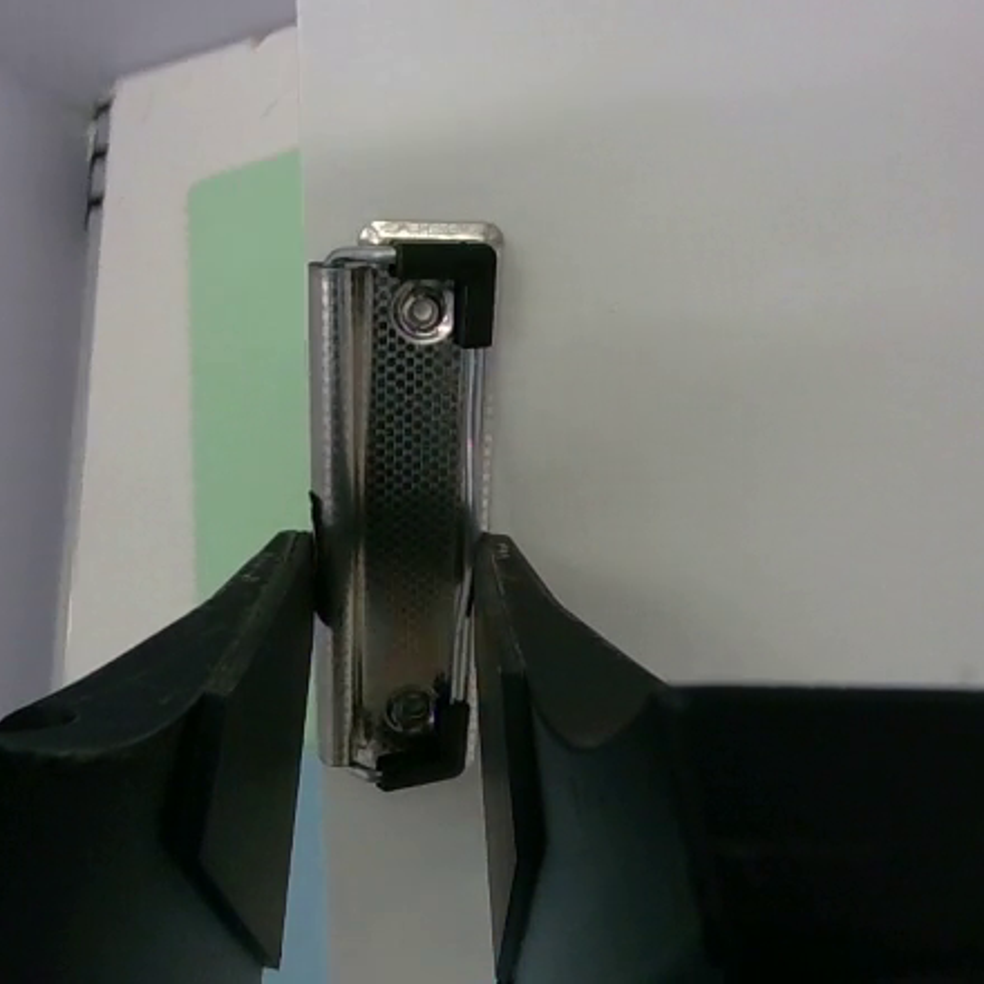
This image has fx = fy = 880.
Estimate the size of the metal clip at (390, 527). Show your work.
True span ≈ 9.7 cm
Edges: (378, 781), (406, 223)
Span in pixels = √((406 - 378)² + (781 - 223)²) = 559 px
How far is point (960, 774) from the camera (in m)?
0.032
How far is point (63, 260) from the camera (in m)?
0.484
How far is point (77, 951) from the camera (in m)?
0.051
